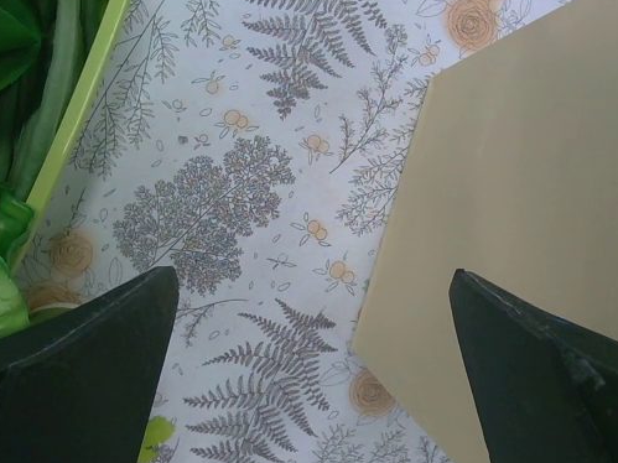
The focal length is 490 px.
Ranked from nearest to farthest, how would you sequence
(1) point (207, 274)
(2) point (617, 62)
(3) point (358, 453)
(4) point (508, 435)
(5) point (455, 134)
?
(4) point (508, 435)
(2) point (617, 62)
(5) point (455, 134)
(1) point (207, 274)
(3) point (358, 453)

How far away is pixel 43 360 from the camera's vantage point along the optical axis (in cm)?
8.0

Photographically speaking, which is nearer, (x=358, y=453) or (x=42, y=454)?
(x=42, y=454)

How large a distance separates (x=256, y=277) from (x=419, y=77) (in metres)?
0.191

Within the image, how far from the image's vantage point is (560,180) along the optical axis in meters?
0.197

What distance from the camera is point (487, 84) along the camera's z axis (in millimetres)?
272

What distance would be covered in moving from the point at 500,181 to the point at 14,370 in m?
0.220

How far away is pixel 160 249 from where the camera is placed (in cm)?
33.6

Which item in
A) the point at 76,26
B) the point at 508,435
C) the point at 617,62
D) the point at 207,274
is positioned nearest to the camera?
the point at 508,435

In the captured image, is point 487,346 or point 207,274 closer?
point 487,346

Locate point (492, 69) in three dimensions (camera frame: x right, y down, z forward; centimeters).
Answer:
(10.4, -9.1, 27.0)

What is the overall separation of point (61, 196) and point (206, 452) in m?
0.205

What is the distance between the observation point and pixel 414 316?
0.957ft

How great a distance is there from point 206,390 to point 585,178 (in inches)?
10.95

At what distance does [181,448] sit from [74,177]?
7.98 inches

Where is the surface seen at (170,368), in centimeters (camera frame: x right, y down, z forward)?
(-9.7, 9.6, 34.3)

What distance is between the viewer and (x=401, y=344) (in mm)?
298

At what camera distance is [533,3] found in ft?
1.217

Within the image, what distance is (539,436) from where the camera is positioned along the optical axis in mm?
91

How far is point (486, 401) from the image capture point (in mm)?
120

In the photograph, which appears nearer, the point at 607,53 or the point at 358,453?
the point at 607,53

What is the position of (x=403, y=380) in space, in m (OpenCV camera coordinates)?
(0.056, 0.088, 0.287)

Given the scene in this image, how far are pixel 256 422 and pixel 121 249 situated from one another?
15.8 centimetres
